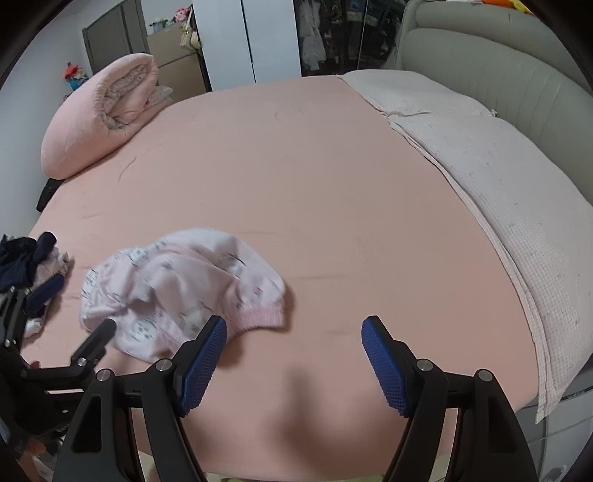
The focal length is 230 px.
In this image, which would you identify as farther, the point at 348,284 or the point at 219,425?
the point at 348,284

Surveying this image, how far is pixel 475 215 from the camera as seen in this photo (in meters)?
0.28

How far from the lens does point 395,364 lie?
0.243 ft

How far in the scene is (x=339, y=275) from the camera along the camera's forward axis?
0.25 m

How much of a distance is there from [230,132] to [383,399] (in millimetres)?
625

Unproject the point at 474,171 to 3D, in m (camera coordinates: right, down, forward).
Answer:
(0.314, -0.156, 0.295)

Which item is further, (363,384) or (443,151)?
(443,151)

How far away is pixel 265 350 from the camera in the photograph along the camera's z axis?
0.20 meters

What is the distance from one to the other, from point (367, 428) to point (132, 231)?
0.44 meters

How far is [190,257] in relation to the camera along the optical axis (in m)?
0.19

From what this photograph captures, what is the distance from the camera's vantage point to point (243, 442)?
15.2 centimetres

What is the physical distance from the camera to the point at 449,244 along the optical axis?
257 mm

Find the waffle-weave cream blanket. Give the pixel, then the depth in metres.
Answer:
(482, 178), 0.280 metres

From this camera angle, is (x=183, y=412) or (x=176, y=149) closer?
(x=183, y=412)

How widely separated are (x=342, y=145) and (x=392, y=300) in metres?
0.34

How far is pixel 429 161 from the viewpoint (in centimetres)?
37.9

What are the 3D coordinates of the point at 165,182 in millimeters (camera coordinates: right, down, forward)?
(-278, -164, 413)

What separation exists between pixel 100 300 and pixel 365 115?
70.9 cm
